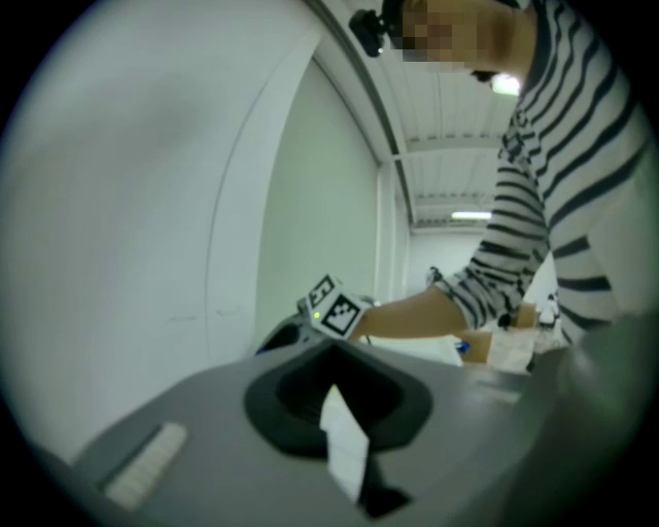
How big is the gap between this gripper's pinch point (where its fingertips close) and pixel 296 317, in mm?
188

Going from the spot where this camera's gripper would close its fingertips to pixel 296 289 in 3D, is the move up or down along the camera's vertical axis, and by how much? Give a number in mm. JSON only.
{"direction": "down", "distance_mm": 52}

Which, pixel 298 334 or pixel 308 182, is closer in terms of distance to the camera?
pixel 298 334

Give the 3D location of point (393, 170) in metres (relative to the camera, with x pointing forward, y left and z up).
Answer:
(1.732, -0.804, 1.187)

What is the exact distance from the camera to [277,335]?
26.1 centimetres

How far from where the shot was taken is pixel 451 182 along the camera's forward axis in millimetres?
2136

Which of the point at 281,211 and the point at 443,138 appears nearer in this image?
the point at 281,211

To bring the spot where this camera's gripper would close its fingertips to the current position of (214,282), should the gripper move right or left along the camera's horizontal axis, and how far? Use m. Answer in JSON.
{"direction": "left", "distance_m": 0.198}

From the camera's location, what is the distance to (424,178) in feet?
7.320

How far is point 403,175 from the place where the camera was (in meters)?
2.262

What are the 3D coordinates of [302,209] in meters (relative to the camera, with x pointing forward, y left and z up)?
(0.620, 0.119, 0.224)

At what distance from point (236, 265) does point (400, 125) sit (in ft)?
6.258

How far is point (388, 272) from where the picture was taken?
5.316ft

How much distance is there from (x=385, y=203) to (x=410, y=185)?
1.068 metres

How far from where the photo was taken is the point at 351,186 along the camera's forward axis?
1.060 meters

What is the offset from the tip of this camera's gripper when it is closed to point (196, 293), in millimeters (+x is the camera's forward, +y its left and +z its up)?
(83, 215, 6)

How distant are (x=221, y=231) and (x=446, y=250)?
4765 millimetres

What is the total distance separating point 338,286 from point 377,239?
1.590 metres

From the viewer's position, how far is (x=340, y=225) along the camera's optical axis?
0.915 m

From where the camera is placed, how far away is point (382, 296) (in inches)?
63.13

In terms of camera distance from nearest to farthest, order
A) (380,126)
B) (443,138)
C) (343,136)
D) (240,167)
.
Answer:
(240,167) → (343,136) → (380,126) → (443,138)

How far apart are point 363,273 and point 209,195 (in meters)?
1.220

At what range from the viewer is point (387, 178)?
1.699 metres

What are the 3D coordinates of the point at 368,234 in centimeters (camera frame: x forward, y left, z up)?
(139.3, -34.3, 26.7)

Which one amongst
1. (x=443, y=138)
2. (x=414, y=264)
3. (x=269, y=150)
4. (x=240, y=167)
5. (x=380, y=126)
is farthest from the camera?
(x=414, y=264)

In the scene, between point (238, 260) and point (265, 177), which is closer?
point (238, 260)

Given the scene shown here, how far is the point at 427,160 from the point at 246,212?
2.590 metres
